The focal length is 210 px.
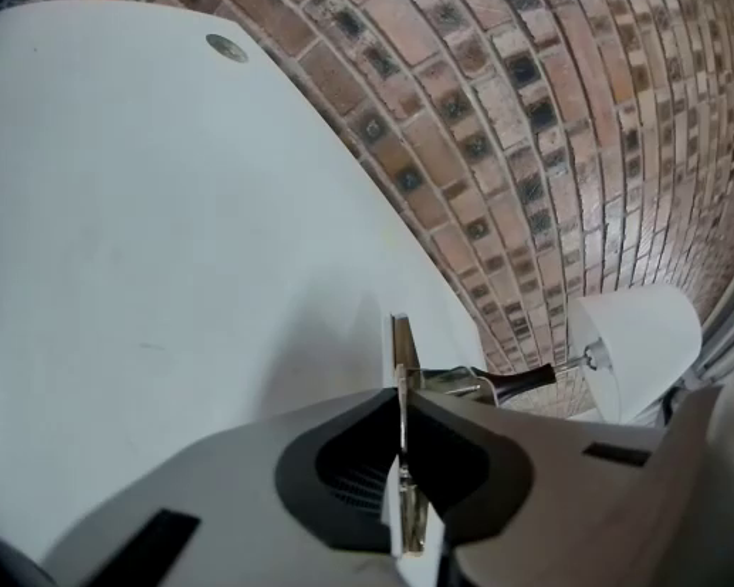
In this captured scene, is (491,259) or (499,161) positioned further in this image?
(491,259)

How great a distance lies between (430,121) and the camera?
9.51 inches

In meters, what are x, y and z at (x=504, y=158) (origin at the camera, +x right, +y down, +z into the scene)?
(0.212, -0.210, 0.256)

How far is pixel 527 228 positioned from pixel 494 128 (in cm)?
20.0

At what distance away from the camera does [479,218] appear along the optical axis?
340mm

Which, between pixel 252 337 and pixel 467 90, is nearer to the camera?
pixel 252 337

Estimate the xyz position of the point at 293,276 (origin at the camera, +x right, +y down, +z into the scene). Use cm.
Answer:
(-4.9, -1.1, 13.8)

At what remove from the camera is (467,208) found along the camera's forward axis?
0.33 meters

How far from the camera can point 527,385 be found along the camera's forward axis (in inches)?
10.86

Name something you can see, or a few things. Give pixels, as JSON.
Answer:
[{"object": "table", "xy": [91, 236]}]

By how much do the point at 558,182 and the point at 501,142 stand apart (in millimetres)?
135

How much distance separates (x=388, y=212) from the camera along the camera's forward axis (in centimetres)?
31.1

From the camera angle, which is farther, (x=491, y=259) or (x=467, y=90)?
(x=491, y=259)

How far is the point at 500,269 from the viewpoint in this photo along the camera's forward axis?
414mm

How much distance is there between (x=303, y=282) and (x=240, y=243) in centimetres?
4.7

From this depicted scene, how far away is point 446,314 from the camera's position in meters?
0.35

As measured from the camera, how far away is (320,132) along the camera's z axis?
22.8cm

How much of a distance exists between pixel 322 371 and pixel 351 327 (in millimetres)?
44
